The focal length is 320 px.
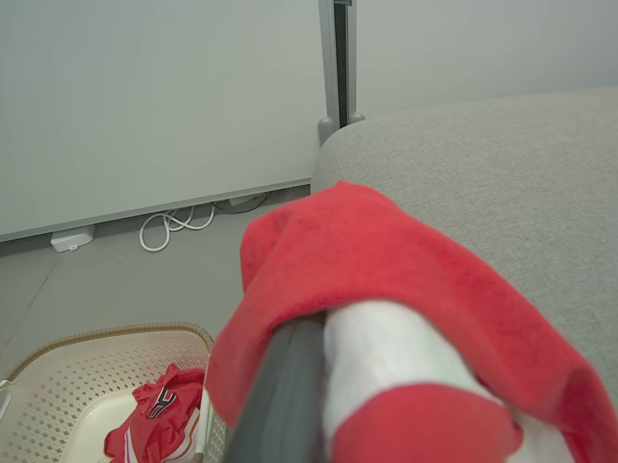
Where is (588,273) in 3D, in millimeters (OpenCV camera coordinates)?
(197, 30, 199)

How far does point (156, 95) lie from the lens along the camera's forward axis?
26.32 inches

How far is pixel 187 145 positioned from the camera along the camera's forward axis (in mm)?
747

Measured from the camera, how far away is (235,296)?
687 millimetres

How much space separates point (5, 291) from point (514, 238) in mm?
1050

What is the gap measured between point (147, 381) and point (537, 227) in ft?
1.928

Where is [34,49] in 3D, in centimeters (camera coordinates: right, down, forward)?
(-50.0, -33.2, 58.3)

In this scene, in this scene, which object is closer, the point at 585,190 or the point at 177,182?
the point at 585,190

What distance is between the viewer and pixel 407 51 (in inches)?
26.61

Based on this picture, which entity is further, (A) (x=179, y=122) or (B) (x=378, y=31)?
(A) (x=179, y=122)

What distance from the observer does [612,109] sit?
37.1 cm

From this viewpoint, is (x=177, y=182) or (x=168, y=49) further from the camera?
(x=177, y=182)

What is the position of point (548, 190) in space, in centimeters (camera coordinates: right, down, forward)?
(21.9, -3.8, 26.5)

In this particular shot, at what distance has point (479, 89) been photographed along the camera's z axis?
758 mm

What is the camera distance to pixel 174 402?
0.436 m

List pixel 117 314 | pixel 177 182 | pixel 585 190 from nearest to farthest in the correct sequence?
pixel 585 190
pixel 117 314
pixel 177 182

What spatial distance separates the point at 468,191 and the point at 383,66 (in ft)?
1.744

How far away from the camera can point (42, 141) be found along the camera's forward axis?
0.693 meters

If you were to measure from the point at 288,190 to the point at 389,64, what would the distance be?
445mm

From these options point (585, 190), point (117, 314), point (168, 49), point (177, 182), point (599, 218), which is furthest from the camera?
point (177, 182)

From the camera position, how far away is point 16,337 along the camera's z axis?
0.677 m

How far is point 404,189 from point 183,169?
0.632 meters

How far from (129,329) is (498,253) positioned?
0.477 meters
